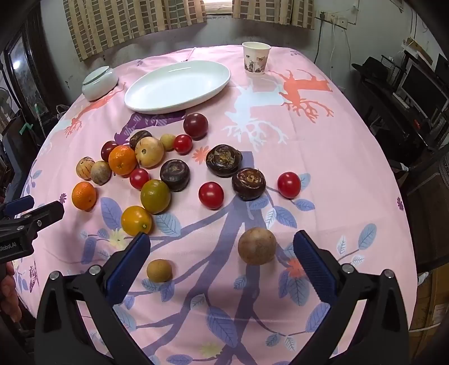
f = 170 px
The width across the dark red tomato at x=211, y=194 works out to 0.03m.
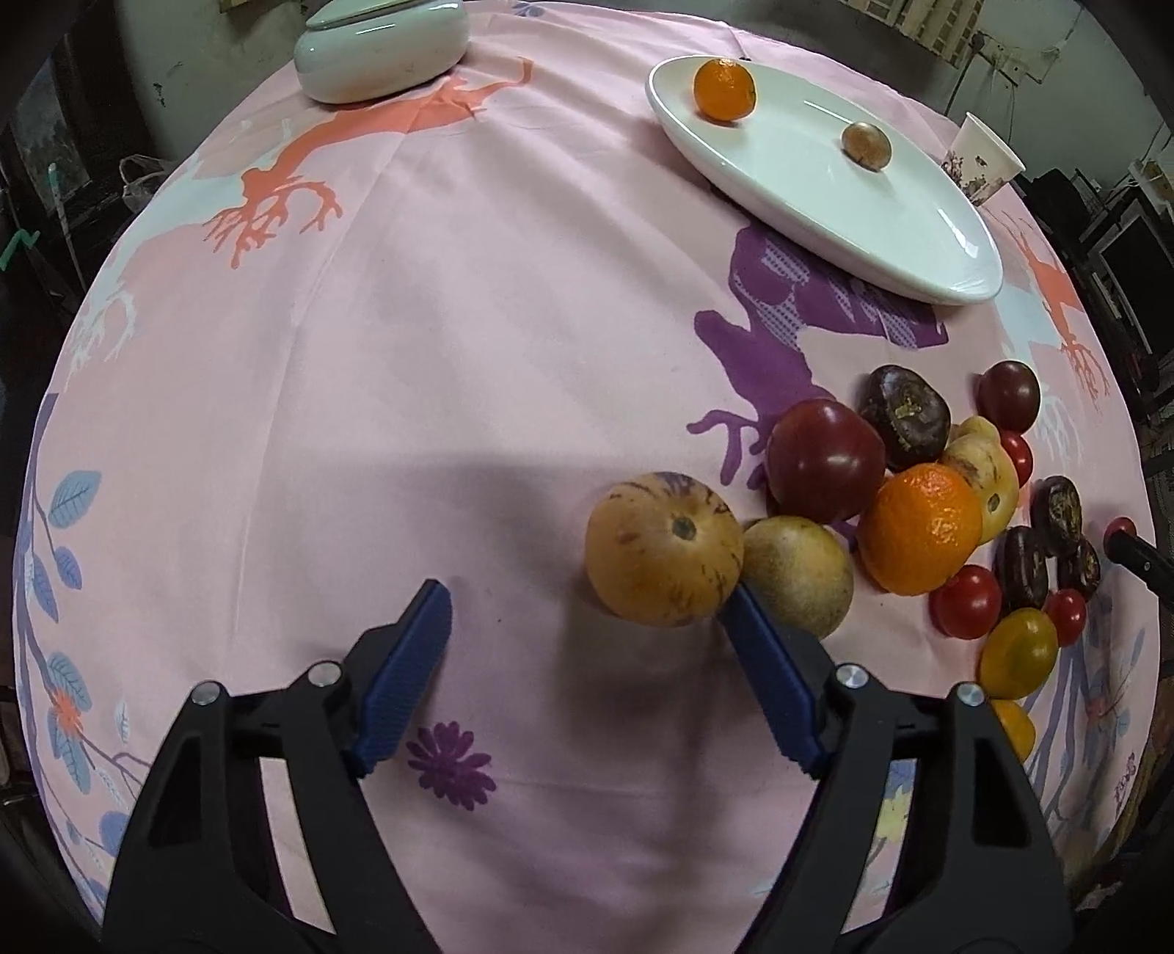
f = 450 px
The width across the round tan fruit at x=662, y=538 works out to 0.04m.
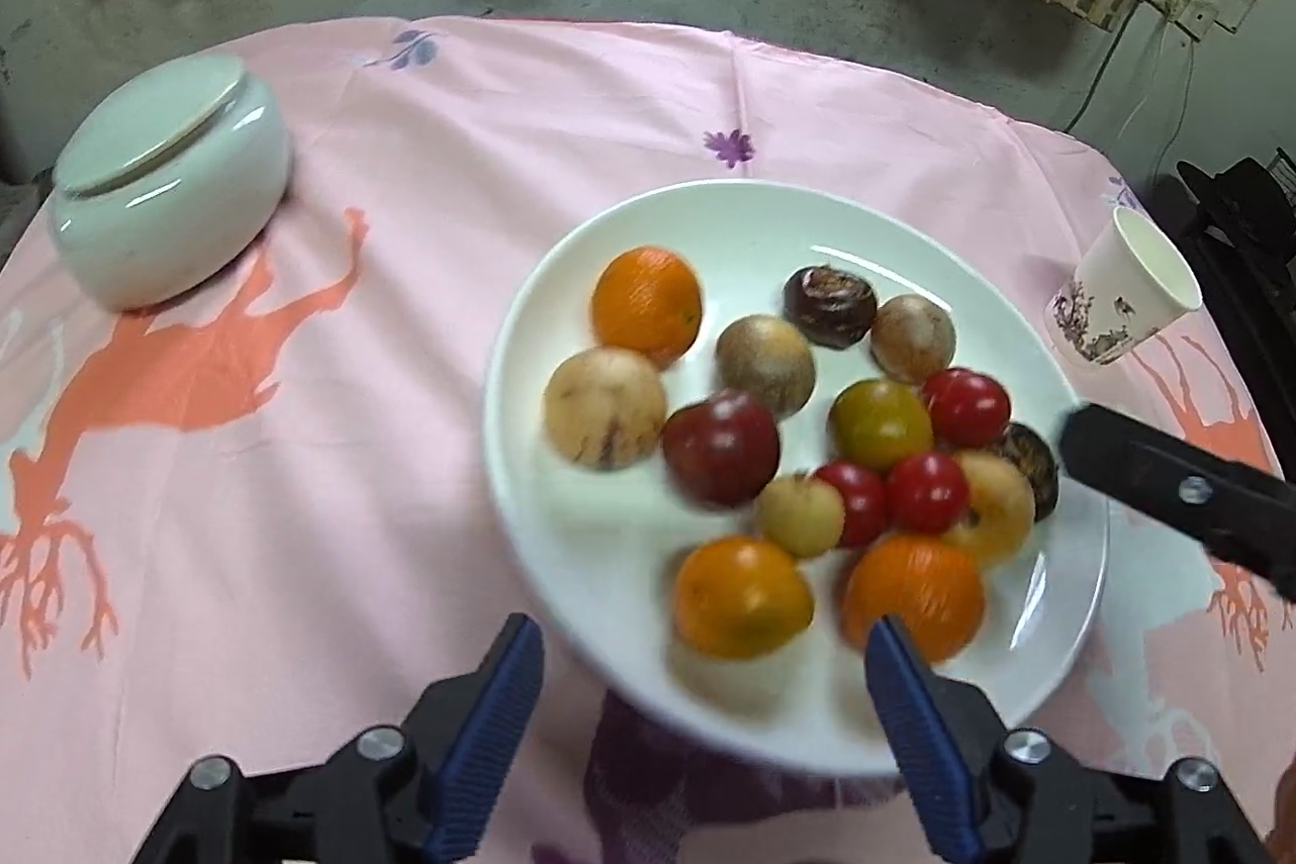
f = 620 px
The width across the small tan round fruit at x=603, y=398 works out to 0.04m.
